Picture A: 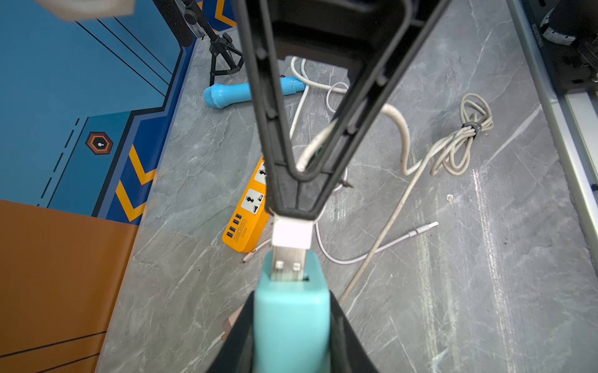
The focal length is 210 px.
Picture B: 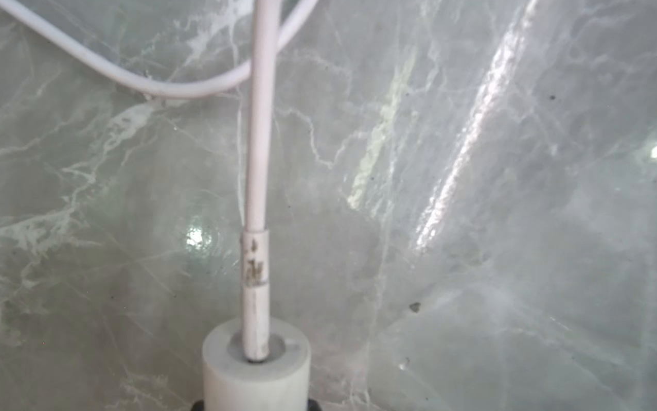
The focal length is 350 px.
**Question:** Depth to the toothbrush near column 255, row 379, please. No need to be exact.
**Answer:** ~65 mm

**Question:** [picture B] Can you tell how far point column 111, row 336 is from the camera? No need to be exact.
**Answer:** ~118 mm

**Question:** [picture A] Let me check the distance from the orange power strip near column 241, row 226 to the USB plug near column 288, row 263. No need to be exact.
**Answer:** ~287 mm

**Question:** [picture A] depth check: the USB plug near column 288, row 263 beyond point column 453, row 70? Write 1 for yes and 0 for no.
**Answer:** 0

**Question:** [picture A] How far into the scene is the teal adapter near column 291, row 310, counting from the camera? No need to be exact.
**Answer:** ~66 mm

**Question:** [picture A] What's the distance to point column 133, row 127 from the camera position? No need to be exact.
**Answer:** ~493 mm

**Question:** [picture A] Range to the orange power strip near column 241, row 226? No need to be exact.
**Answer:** ~346 mm

